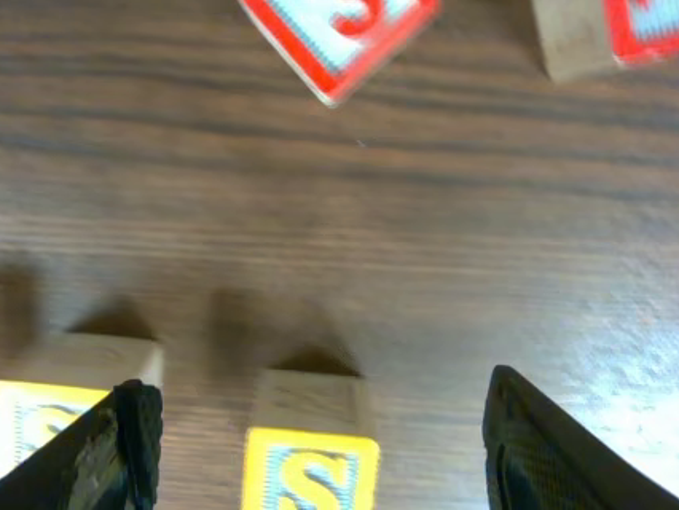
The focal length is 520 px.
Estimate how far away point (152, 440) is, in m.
0.097
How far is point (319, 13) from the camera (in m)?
0.103
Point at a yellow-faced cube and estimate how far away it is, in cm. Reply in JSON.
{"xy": [313, 447], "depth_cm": 11.9}
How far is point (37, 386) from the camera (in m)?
0.120
